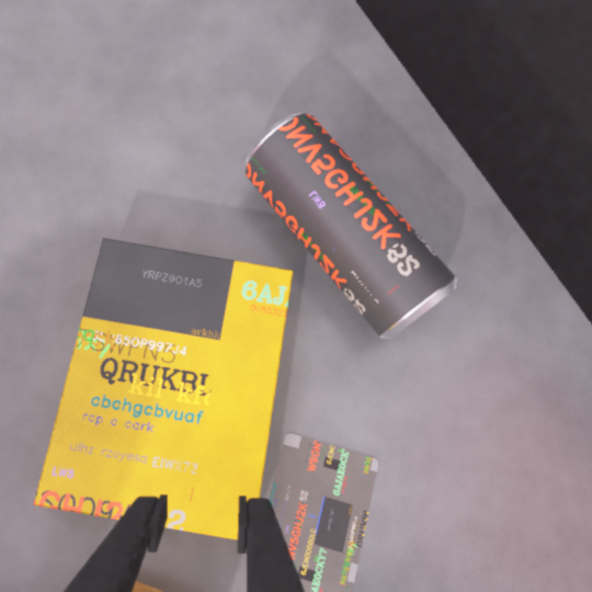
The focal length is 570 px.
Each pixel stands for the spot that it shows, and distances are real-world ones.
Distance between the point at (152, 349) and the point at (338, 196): 5.1in
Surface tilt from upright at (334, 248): 35 deg
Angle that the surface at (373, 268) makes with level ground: 34 deg
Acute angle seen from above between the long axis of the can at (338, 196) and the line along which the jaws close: 52 deg
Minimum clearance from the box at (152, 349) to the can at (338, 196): 0.7in
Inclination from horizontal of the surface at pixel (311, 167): 12 deg
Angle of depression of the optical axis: 71 deg
